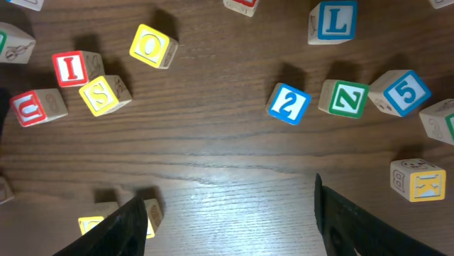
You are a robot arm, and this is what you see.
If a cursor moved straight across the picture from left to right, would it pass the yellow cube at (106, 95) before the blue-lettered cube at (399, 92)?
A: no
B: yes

B

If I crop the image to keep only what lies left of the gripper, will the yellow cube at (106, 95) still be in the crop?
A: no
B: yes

B

